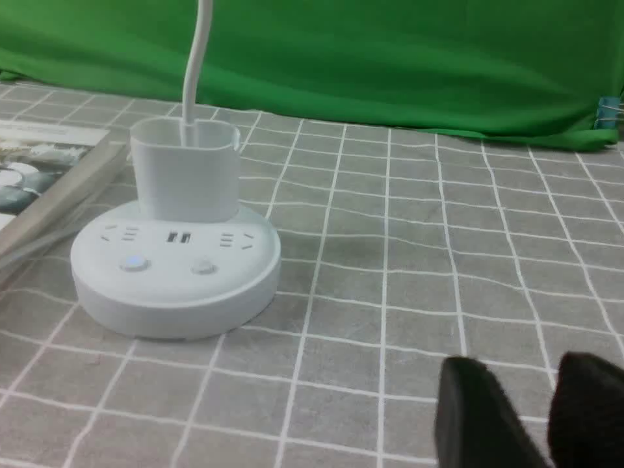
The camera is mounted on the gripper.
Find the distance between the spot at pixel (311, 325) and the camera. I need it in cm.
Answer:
36.8 centimeters.
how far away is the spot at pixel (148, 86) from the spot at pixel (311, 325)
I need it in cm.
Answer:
44.1 centimeters.
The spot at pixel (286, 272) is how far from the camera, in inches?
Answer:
16.3 inches.
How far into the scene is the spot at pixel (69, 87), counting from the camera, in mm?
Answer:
704 millimeters.
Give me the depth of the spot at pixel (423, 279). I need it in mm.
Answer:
422 millimeters.
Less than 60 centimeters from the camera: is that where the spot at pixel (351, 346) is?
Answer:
Yes.
